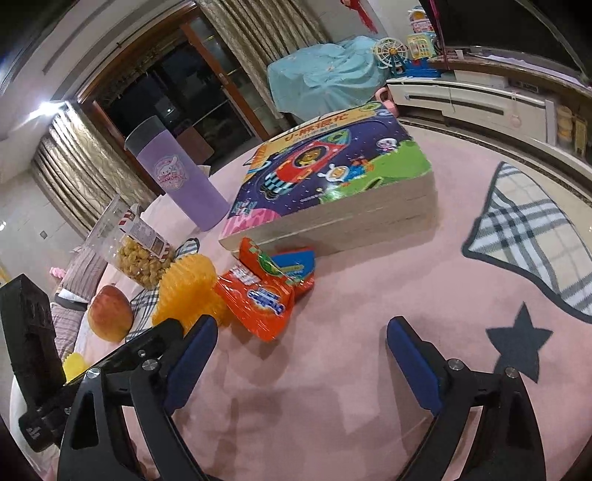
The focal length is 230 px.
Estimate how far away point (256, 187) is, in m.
0.220
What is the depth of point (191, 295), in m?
0.161
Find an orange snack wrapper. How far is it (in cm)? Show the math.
Pixel: (258, 293)
Opposite edges: (234, 315), (278, 267)
Size in pixels = sqrt((278 - 234)**2 + (315 - 267)**2) = 65 px
Actual size ~ 4.1 cm
Depth = focal length * actual size / size in pixels = 230 * 4.1 / 65 = 14.5 cm
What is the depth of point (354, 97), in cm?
126.4
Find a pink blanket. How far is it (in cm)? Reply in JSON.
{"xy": [319, 403], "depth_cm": 10.8}
